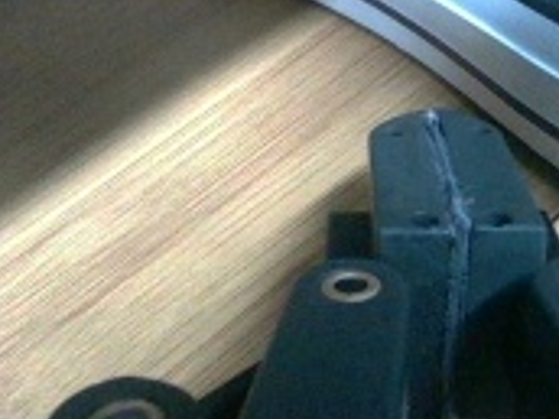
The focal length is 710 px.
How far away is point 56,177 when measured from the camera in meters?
0.136

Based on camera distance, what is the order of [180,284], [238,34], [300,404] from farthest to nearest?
[238,34], [180,284], [300,404]

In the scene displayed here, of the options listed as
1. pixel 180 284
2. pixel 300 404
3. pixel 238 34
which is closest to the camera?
pixel 300 404

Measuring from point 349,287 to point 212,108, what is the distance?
0.070 meters

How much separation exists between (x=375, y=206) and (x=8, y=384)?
6.8 cm

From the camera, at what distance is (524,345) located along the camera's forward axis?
75 millimetres

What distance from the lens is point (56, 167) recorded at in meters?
0.137

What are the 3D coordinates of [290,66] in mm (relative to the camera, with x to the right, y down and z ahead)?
(2, -28, 138)

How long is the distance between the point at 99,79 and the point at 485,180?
0.091 meters

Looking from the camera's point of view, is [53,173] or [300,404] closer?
[300,404]

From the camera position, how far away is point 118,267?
0.402 ft

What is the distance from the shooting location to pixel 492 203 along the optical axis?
80mm

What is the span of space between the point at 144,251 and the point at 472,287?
63 millimetres

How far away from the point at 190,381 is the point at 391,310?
5.0 centimetres

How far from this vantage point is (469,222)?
3.03 inches

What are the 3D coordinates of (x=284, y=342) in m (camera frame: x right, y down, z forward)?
(0.001, 0.012, 0.066)

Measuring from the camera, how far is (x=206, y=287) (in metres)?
0.117

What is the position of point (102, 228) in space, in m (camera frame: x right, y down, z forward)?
(-0.030, 0.003, 0.128)

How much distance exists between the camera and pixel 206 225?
0.403 ft

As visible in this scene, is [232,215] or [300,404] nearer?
[300,404]

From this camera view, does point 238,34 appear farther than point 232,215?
Yes

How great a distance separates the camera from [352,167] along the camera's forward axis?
119mm
